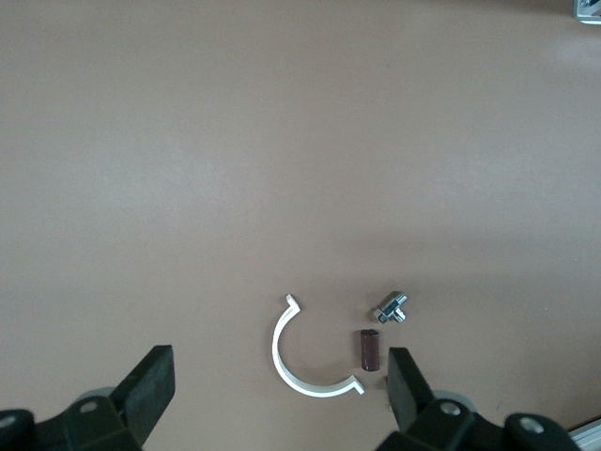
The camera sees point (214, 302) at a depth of 23 in.
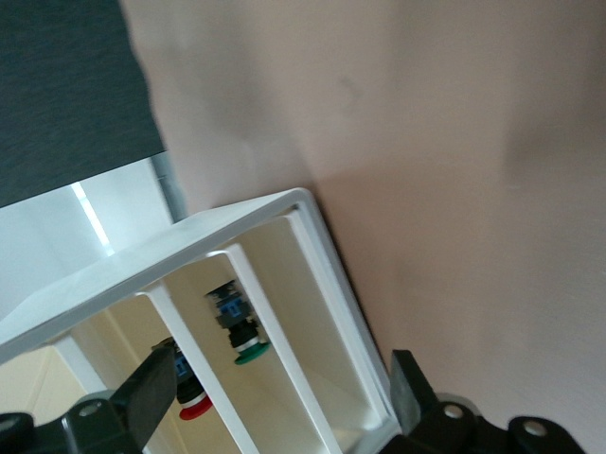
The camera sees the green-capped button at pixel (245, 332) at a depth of 14 in.
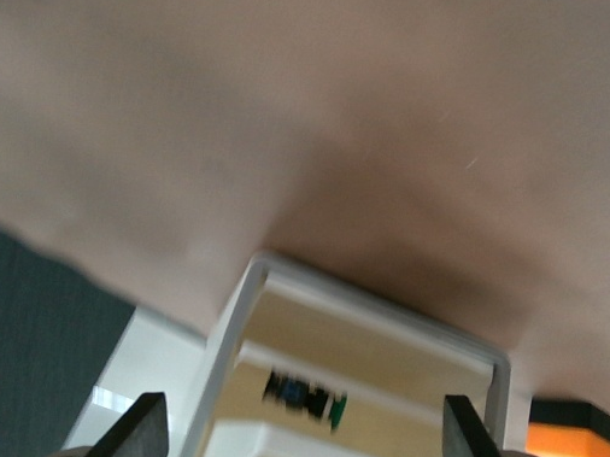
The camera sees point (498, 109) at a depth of 8 in.
